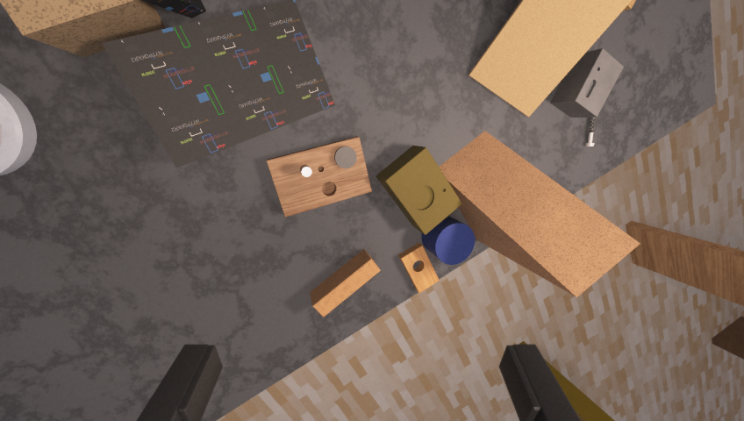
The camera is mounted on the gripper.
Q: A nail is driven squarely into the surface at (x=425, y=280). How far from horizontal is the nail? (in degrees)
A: about 90 degrees
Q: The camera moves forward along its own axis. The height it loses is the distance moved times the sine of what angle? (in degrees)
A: about 68 degrees
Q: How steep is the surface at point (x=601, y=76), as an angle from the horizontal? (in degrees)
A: about 0 degrees
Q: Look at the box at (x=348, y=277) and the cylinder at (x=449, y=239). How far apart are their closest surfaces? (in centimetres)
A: about 7.1 centimetres
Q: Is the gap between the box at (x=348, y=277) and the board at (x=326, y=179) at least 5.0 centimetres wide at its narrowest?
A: yep
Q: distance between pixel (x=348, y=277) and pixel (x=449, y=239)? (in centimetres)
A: about 13.1 centimetres
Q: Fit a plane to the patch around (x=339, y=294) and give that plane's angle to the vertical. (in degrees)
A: about 90 degrees
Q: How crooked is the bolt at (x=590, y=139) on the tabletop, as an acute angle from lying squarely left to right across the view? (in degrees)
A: about 87 degrees
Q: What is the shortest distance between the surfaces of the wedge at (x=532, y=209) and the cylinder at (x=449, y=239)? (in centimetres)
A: about 1.3 centimetres
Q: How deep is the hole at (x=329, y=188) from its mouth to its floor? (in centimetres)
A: about 1.3 centimetres
